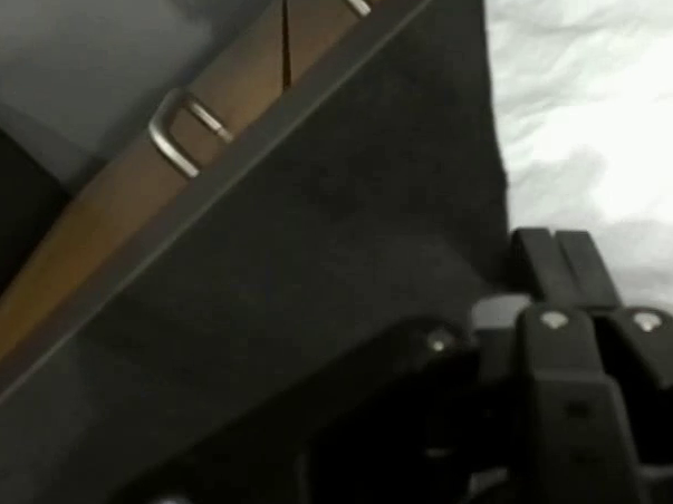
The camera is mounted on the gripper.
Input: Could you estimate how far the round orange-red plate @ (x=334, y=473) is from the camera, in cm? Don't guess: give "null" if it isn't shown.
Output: null
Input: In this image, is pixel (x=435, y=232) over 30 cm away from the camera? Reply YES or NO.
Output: NO
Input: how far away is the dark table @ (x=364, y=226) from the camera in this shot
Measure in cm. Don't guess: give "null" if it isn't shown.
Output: ~17.2 cm
